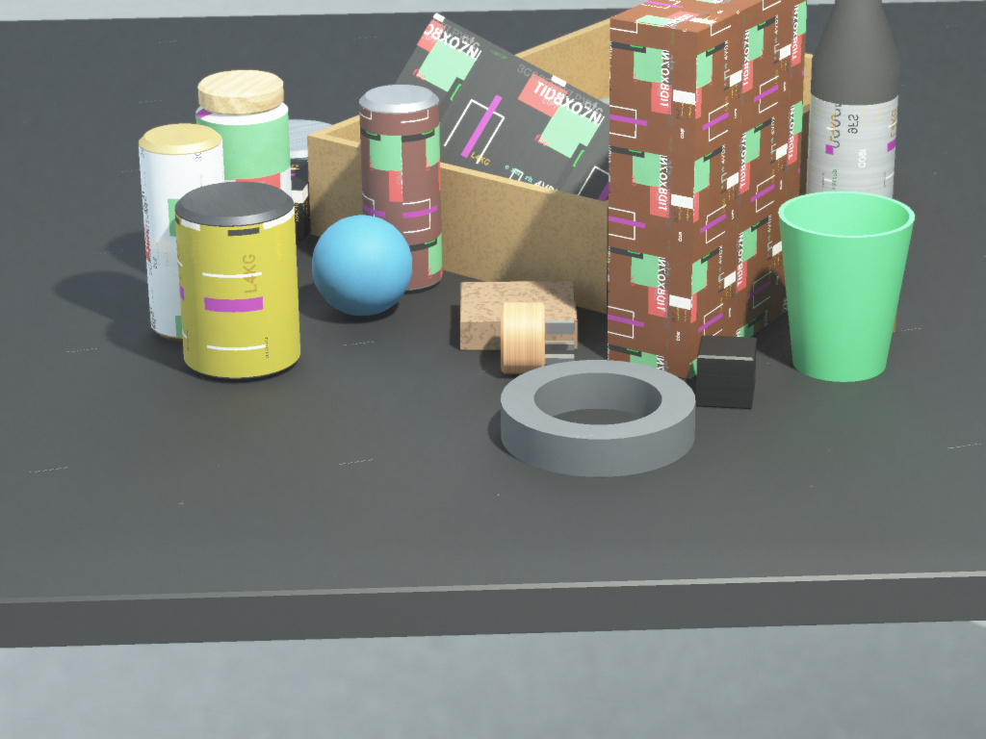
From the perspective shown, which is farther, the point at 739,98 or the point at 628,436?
the point at 739,98

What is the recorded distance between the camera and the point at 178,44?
2.297 meters

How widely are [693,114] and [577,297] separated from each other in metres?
0.219

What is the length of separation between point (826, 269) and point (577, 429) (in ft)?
0.653

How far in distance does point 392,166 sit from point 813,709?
1.225m

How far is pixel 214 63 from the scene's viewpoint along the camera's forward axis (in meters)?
2.243

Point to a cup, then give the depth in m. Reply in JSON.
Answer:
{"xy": [843, 280], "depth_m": 1.556}

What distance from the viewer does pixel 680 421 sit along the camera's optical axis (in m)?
1.482

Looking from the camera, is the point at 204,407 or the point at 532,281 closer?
the point at 204,407

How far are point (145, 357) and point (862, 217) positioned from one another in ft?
1.526

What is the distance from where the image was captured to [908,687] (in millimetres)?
2777

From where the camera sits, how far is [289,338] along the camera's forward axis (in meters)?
1.604

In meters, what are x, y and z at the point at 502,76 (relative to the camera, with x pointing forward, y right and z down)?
(1.765, 0.006, -0.203)

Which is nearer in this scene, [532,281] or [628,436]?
[628,436]

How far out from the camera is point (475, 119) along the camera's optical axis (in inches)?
69.42

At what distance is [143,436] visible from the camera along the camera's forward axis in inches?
60.16

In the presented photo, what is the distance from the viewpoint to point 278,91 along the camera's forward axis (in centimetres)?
166.8

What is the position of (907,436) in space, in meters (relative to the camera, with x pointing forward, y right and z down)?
(1.517, 0.246, 0.040)

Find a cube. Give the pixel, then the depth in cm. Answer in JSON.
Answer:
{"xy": [726, 371], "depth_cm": 154.6}
